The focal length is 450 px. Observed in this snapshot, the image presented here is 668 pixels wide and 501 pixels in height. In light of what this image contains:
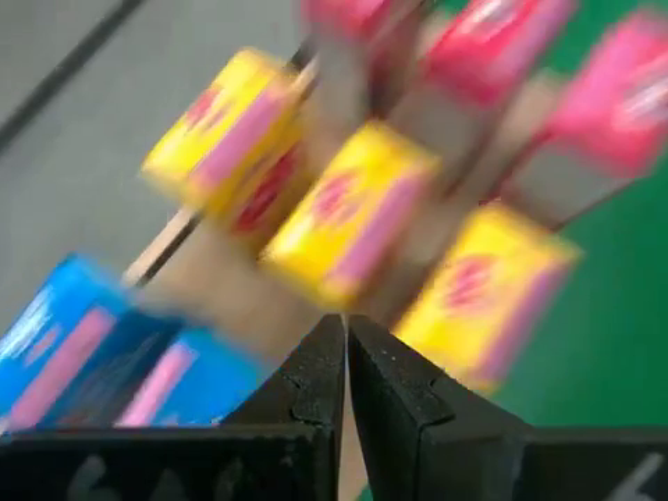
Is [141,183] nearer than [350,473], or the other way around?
[350,473]

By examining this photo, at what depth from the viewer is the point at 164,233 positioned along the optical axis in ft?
1.17

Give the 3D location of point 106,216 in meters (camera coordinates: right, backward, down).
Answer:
(-0.662, -1.267, -0.099)

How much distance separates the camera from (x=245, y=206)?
0.23 meters

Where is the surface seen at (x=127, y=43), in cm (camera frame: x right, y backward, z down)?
(-66.3, -140.0, -66.2)

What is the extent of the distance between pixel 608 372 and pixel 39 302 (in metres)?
0.35

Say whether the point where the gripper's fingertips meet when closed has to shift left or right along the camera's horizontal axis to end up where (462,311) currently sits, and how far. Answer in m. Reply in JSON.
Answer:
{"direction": "right", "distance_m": 0.045}

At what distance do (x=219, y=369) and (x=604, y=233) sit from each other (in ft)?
1.01

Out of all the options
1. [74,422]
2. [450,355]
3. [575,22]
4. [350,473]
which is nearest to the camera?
[450,355]

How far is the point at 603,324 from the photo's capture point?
333mm

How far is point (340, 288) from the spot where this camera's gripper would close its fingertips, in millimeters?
68

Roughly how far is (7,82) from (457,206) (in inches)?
65.10

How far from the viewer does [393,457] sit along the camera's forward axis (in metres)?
0.07

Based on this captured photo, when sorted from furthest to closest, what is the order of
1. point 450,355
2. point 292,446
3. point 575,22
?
point 575,22 → point 450,355 → point 292,446

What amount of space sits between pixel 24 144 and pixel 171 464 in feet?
5.41

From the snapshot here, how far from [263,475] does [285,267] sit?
0.492 feet

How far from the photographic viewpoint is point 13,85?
4.546 feet

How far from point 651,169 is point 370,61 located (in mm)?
257

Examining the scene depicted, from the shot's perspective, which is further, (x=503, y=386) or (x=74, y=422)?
(x=503, y=386)

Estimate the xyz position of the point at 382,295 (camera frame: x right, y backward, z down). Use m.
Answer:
(0.031, -0.303, 0.030)

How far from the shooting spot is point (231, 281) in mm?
305

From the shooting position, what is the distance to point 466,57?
0.665 ft

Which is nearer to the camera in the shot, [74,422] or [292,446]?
[292,446]

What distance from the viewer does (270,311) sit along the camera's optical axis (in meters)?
0.30

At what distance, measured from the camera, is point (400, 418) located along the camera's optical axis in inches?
2.59

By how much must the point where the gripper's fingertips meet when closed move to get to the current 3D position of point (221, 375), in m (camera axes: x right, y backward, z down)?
(-0.047, -0.064, 0.029)

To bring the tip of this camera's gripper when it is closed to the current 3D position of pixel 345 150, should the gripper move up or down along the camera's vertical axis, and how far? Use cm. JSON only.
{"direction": "up", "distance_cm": 6.2}
